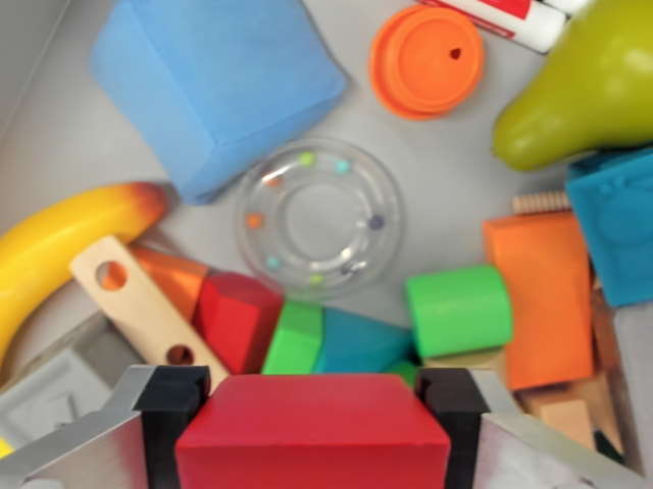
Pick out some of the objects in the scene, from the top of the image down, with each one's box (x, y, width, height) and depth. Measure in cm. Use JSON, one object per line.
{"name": "green toy pear", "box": [494, 0, 159, 170], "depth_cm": 20.6}
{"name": "blue fabric cube", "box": [91, 0, 255, 204], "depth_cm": 20.8}
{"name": "orange lid", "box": [369, 5, 115, 115], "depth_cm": 21.9}
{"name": "blue fabric cube", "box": [566, 150, 87, 157], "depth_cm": 20.0}
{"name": "yellow toy banana", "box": [0, 182, 167, 183], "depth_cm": 23.5}
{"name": "orange rectangular block", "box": [484, 213, 109, 177], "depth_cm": 25.6}
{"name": "wooden strip with holes", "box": [70, 236, 159, 156], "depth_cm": 23.8}
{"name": "orange rectangular block", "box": [103, 247, 106, 75], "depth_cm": 25.4}
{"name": "green cylinder block", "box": [407, 265, 105, 93], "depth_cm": 24.7}
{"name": "teal triangular block", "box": [314, 309, 100, 64], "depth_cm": 25.1}
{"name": "orange rectangular block", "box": [518, 388, 78, 61], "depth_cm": 25.8}

